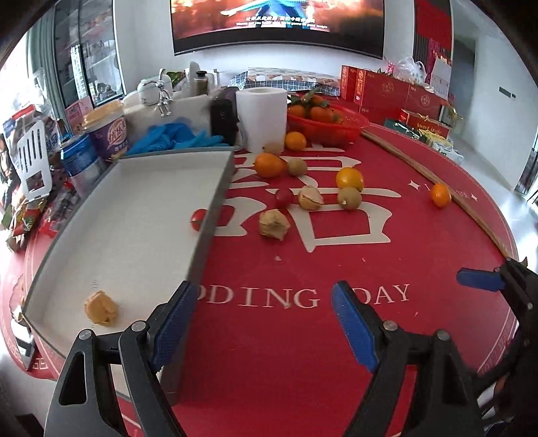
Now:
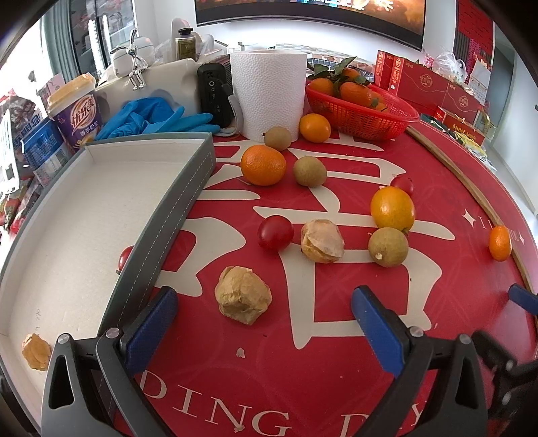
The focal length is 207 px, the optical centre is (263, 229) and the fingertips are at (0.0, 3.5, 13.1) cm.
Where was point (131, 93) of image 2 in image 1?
[157, 119]
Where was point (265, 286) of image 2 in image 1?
[286, 218]
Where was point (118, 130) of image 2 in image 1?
[151, 147]
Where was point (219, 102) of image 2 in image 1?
[227, 127]
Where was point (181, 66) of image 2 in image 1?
[200, 100]
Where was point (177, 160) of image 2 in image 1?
[207, 167]
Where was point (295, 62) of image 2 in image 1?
[282, 98]
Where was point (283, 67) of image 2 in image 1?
[274, 102]
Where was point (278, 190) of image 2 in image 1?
[279, 179]
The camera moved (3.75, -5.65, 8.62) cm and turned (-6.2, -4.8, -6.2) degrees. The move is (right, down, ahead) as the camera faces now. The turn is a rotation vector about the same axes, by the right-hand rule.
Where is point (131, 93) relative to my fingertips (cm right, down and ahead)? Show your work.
Match in image 1: (157, 119)
Lens distortion: too large to triangulate
Depth ≈ 17.7 cm
Right of the camera ≈ -16.7 cm
Down from the camera ≈ -17.1 cm
Offset = (right, down, depth) - fingertips = (-16.7, -17.1, 17.7) - (0.0, 3.5, 13.1) = (-16.7, -20.6, 4.6) cm
Is that point where the fingertips would close? no
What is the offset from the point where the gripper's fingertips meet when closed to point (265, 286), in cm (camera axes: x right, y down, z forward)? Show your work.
Match in image 1: (286, 218)
Lens distortion: small
With the camera's turn undone = (286, 218) rotated by (6.2, 4.8, 6.2) degrees = (306, 199)
Disparity in y = 199 - 286 = -87 px
Pixels from centre = 199 - 229 = -30 px
Depth = (focal length × move down - pixels from centre × move ahead) / disparity = (207 × (-5.65) - (-30) × 8.62) / (-87) = (-1169.55 - (-258.6)) / (-87) = -910.95 / (-87) = 10.5 cm
Right of the camera = (x - centre x) × depth / focal length = (265 - 263) × 10.5 / 207 = 0.1 cm
Down from the camera = (y - centre y) × depth / focal length = (286 - 229) × 10.5 / 207 = 2.9 cm
Offset = (right, down, depth) - fingertips = (0.1, 2.9, 10.5) - (0.0, 3.5, 13.1) = (0.1, -0.6, -2.6) cm
Is that point where the fingertips would close? maybe
